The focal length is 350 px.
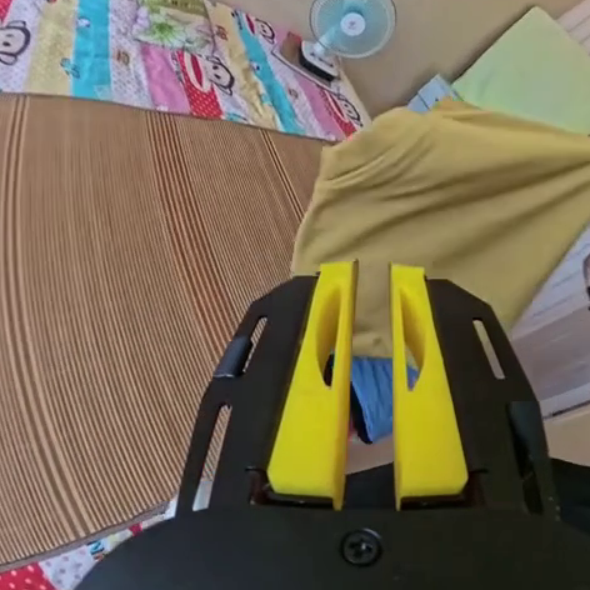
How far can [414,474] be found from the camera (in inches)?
2.45

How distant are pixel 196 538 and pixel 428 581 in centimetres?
3.8

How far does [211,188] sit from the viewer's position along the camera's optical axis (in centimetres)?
71.5

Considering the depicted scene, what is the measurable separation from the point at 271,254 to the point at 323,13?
4.408ft

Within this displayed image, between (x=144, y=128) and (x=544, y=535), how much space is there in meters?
0.828

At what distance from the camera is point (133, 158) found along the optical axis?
2.058ft

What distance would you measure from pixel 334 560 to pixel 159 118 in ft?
2.786

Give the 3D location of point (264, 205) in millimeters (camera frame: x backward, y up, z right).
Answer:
(-780, 197, -72)

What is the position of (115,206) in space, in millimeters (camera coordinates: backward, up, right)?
(-566, 143, -313)

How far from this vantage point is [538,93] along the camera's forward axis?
180.5 cm

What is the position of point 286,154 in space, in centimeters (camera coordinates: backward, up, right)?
(-91.2, 37.5, -3.2)

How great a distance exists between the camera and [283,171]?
87.0 centimetres

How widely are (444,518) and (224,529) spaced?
0.037m

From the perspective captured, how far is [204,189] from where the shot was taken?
70.3 cm

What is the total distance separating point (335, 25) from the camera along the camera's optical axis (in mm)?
1340

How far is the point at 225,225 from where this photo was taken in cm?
69.5

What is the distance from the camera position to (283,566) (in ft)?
0.155

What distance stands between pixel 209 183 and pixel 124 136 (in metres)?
0.203
